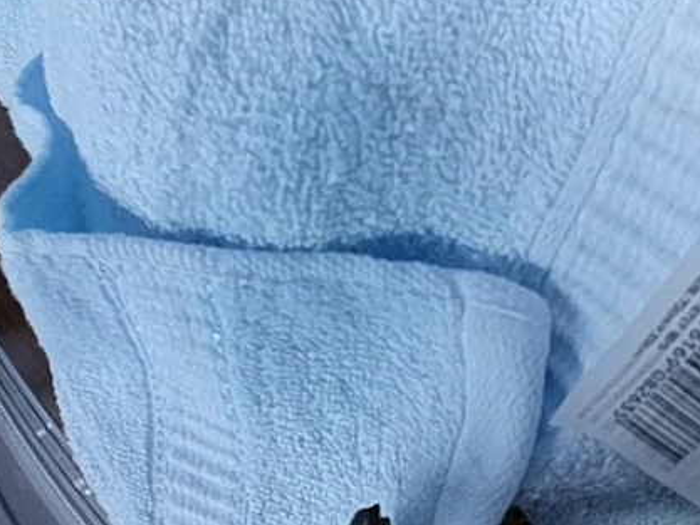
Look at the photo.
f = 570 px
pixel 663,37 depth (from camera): 2.3 inches
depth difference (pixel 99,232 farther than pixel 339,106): 0.9 inches
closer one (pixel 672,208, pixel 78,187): pixel 672,208
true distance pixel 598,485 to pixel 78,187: 4.3 inches
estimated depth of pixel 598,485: 3.1 inches
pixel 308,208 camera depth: 3.4 inches
